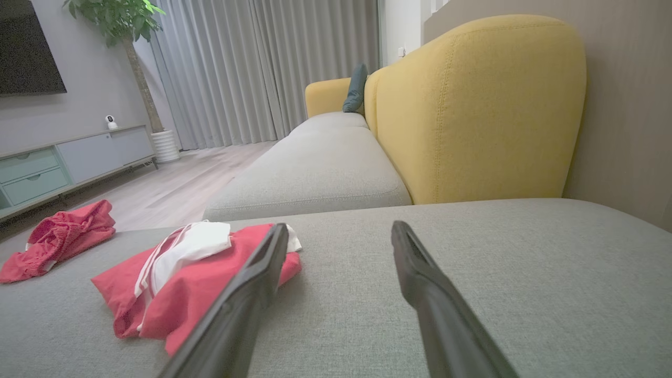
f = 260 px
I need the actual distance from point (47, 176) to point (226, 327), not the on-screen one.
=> Approximately 270.8 centimeters.
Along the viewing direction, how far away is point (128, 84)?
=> Approximately 295.0 centimeters.
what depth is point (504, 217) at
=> Approximately 38.3 centimeters.
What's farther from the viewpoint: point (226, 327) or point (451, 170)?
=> Point (451, 170).
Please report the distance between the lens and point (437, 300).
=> Approximately 7.2 centimeters.
